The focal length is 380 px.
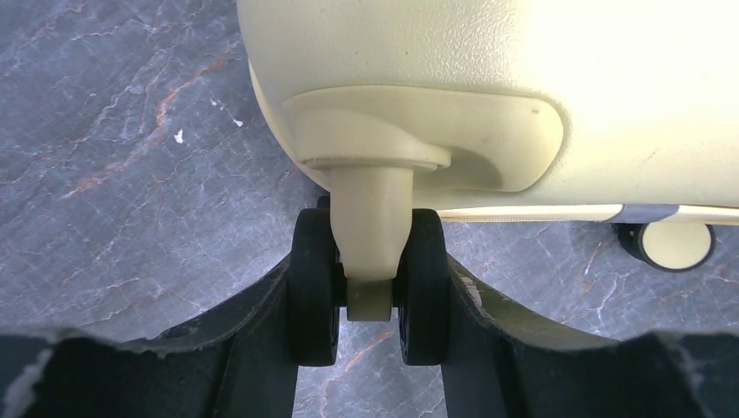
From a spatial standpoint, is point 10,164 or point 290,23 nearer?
point 290,23

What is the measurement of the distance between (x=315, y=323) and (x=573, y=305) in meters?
0.32

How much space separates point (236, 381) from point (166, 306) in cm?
28.4

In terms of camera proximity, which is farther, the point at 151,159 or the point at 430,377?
the point at 430,377

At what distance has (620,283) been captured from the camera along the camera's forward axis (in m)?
0.35

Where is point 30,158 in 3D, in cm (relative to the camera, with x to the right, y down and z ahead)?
(-26.6, -4.0, 28.7)

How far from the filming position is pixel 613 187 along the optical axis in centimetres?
12.2

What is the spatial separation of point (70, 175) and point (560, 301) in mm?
431

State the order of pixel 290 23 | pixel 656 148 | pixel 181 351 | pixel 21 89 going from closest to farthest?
pixel 181 351 < pixel 290 23 < pixel 656 148 < pixel 21 89

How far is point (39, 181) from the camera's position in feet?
0.95

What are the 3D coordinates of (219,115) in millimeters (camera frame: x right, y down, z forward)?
(-125, -76, 301)

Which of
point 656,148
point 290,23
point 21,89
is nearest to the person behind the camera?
point 290,23

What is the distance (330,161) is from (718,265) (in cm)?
44.6

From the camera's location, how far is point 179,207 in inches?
11.94

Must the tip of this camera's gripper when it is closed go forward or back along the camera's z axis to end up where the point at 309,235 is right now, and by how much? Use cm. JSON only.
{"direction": "back", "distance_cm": 3.4}

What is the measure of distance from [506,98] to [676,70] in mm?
46

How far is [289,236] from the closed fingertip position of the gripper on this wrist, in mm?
180

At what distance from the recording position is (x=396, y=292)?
0.12 m

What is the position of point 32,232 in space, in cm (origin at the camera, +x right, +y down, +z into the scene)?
(-26.8, 1.7, 29.2)

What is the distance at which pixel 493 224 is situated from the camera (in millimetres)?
334

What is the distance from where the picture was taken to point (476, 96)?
0.09m

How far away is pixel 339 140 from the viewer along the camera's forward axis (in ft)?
0.30

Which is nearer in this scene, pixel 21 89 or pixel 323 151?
pixel 323 151

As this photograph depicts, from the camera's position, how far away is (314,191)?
0.32 metres

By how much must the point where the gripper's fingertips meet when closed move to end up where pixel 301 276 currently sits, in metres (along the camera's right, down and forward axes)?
(-0.020, 0.001, -0.038)

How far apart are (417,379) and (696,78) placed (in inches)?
12.13

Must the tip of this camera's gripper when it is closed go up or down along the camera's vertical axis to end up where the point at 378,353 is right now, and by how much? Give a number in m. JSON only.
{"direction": "down", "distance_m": 0.108}
